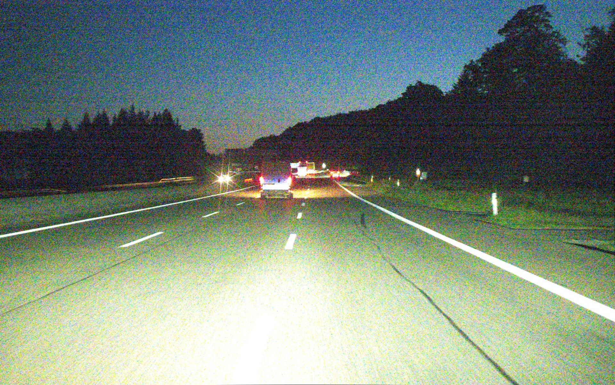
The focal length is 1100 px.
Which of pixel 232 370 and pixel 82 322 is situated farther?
pixel 82 322

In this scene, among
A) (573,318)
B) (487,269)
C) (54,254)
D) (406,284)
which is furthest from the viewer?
(54,254)

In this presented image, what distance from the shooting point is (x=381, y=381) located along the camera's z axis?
8.53 m

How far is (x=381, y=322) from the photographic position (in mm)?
12004

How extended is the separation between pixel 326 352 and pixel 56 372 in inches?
96.7

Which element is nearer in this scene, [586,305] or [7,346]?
[7,346]

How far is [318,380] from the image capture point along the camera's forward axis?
8496 mm

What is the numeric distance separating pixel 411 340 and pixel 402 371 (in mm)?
1671

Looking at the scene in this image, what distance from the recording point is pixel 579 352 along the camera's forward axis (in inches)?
394

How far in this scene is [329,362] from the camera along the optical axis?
9298 mm

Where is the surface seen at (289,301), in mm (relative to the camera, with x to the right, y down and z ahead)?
(-210, 1424, 13978)

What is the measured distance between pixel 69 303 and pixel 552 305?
5967 millimetres

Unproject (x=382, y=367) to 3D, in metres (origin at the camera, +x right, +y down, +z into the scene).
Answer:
(0.64, 1.47, 9.10)

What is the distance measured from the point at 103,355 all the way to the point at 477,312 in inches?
198

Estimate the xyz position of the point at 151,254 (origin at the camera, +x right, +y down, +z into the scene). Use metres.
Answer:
(-3.04, 1.29, 21.61)

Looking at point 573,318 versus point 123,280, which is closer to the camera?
point 573,318

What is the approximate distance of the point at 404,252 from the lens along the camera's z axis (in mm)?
22860

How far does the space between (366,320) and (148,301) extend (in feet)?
10.2

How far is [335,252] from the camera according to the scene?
74.5ft

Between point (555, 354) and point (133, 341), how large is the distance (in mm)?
3912

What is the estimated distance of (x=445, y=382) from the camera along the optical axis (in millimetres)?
8448

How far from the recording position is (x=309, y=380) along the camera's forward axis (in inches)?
335

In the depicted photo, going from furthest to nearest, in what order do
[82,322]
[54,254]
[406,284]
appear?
[54,254] > [406,284] > [82,322]
